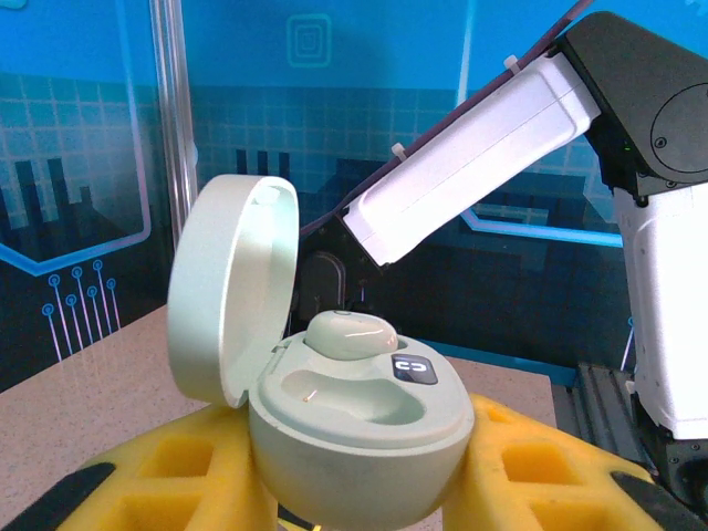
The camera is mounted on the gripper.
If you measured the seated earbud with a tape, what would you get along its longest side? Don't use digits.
two centimetres

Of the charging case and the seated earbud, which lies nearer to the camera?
the charging case

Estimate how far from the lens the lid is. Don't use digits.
seven centimetres

